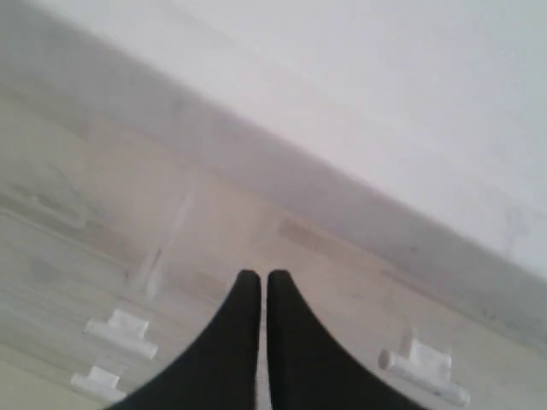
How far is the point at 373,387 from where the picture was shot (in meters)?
0.07

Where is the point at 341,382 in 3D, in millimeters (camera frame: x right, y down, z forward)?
(11, 30, 66)

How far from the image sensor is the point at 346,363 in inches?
2.88

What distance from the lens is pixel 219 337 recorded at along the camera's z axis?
81mm

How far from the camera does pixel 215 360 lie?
0.07m

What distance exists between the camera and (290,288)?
0.10m

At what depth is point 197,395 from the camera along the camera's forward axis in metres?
0.06

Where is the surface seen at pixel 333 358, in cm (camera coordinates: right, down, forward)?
(1.1, 3.0, 7.4)

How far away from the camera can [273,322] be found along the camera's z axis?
9.2 cm

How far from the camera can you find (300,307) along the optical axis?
0.09 metres

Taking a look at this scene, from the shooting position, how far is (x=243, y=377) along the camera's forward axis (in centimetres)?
6.7
